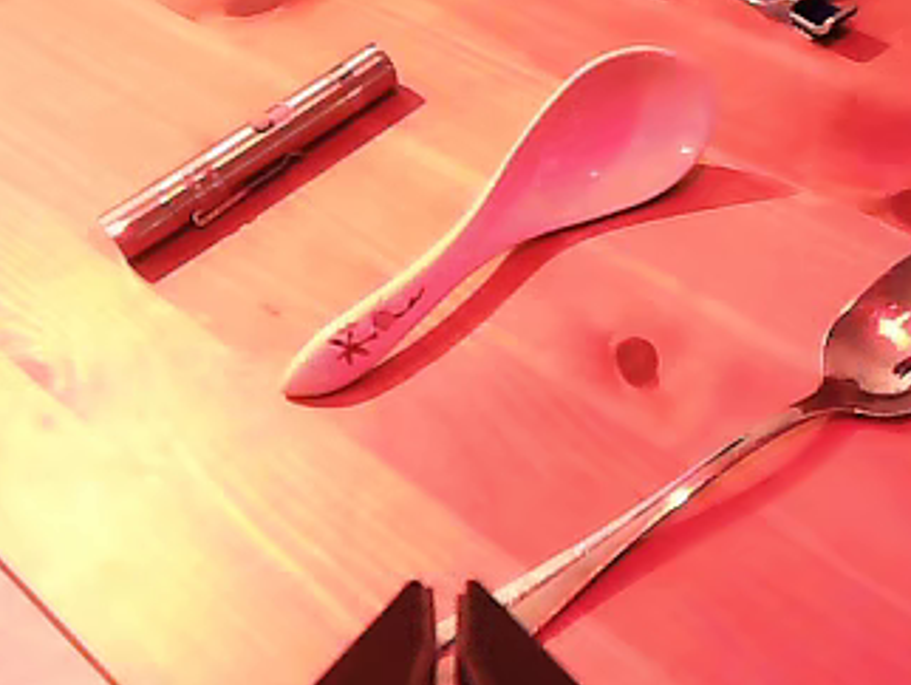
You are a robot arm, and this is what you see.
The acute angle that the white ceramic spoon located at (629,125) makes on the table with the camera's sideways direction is 31 deg.
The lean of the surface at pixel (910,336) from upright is 72 deg.
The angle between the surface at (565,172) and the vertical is 29 deg.
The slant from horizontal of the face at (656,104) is 78 deg.
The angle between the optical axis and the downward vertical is 39 deg.
